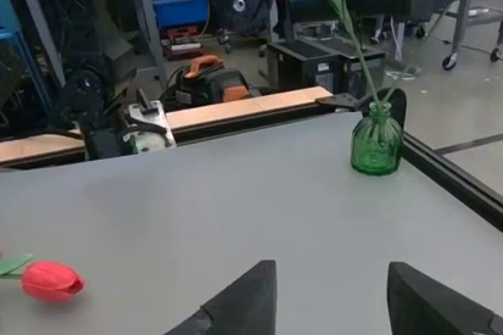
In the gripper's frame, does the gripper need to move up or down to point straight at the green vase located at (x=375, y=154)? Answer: To aim directly at the green vase located at (x=375, y=154), the end effector must shift, in its own frame, down.
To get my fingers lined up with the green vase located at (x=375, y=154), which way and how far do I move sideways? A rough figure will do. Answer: Looks like 8 cm right.
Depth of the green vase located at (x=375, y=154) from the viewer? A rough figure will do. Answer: The camera is 49 cm from the green vase located at (x=375, y=154).
